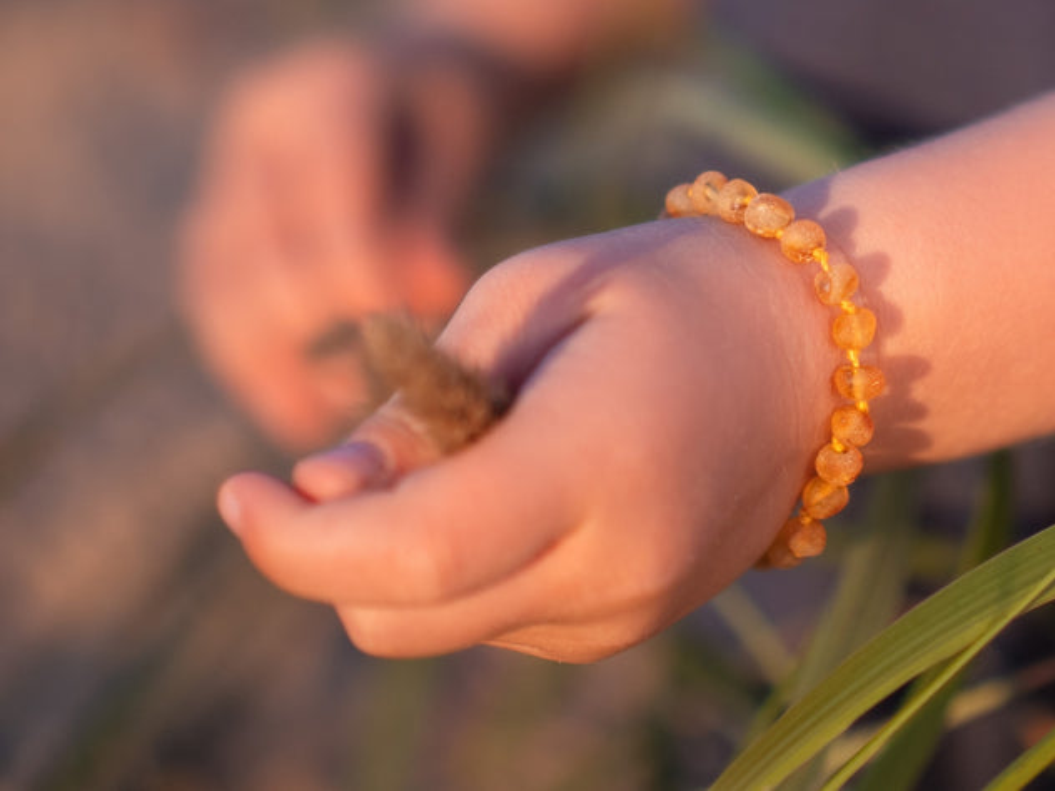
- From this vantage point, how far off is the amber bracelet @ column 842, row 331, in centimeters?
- It's about 23.3 centimetres away.
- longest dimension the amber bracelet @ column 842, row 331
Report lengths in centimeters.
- Maybe 4.5 centimetres.
